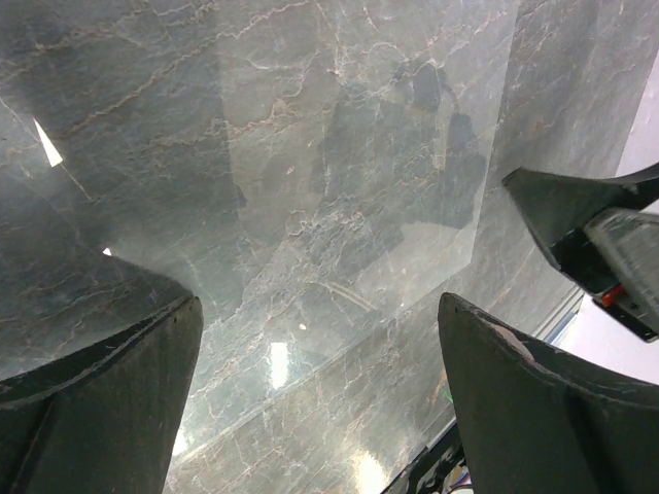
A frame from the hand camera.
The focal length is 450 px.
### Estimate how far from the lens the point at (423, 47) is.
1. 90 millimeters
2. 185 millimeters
2

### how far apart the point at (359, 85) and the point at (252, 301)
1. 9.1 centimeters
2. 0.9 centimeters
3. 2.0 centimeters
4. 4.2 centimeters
1

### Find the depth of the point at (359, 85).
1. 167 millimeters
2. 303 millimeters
1

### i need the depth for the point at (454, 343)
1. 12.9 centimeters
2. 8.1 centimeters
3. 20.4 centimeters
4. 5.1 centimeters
1

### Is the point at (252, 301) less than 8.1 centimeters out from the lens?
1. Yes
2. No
2

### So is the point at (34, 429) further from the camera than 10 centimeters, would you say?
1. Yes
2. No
2

